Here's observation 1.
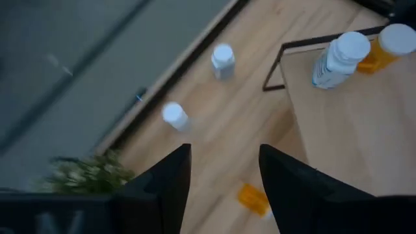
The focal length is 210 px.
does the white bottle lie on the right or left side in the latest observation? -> right
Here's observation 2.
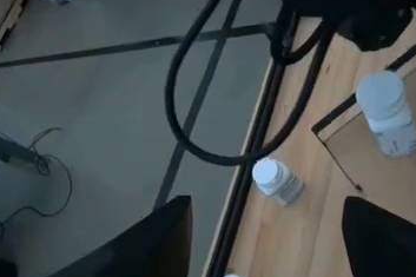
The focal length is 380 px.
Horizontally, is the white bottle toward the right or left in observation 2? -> right
